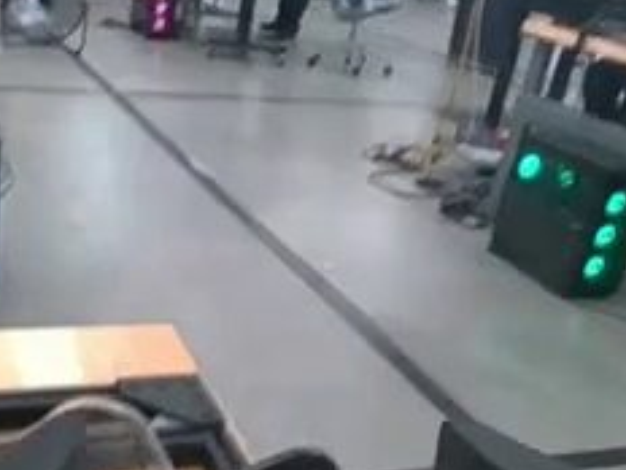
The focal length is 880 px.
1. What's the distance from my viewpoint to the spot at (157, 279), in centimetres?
286.7 cm.
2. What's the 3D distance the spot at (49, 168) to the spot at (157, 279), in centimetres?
117.4 cm.
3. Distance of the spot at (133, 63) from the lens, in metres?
5.966 m.
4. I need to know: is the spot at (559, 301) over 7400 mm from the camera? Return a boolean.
False
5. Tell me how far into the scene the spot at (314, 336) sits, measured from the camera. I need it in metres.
2.696 m.
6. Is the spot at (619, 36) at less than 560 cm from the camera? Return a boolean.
True
